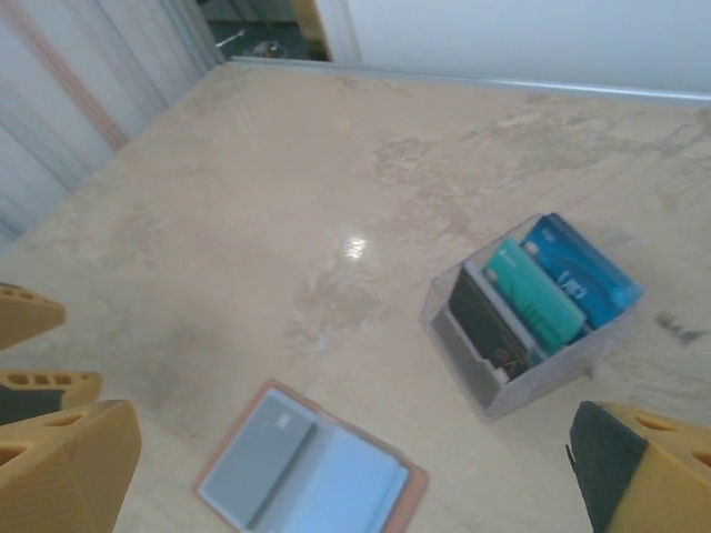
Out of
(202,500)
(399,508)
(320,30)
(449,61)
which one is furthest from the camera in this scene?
(320,30)

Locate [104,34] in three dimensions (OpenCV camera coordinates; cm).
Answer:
(-40.5, -37.4, 70.8)

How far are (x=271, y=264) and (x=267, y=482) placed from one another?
0.221 m

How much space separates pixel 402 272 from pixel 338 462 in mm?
181

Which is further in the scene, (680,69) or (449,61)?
(449,61)

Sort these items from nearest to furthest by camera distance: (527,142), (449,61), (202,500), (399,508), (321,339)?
(399,508) → (202,500) → (321,339) → (527,142) → (449,61)

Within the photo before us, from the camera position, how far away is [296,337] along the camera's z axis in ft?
1.344

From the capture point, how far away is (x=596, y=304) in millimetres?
289

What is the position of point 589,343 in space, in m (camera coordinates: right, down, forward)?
(0.160, 0.054, 0.293)

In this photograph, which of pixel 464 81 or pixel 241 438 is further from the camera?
pixel 464 81

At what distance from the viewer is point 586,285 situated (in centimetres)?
29.6

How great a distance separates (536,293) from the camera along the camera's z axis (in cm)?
30.7

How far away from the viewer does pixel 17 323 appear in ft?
1.087

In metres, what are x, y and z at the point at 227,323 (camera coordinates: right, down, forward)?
(-0.127, 0.060, 0.441)

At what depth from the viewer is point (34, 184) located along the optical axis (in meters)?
0.695

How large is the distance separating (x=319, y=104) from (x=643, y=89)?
1.349ft

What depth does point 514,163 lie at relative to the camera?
0.469m

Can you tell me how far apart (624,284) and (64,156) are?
0.806m

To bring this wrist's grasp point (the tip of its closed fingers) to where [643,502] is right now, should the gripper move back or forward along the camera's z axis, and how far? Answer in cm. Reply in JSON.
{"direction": "back", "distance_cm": 2.2}

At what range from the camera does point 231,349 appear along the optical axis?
1.379 feet

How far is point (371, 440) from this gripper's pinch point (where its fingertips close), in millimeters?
261

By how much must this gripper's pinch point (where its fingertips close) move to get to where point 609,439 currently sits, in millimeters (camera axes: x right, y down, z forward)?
(47, -1, -13)

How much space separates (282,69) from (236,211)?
33.8 cm

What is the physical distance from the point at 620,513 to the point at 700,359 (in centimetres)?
30.3

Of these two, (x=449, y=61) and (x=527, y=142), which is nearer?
(x=527, y=142)

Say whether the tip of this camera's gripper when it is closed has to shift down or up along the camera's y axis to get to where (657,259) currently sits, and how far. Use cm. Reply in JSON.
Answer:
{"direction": "up", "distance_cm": 3.8}

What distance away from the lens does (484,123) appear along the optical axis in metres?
0.523
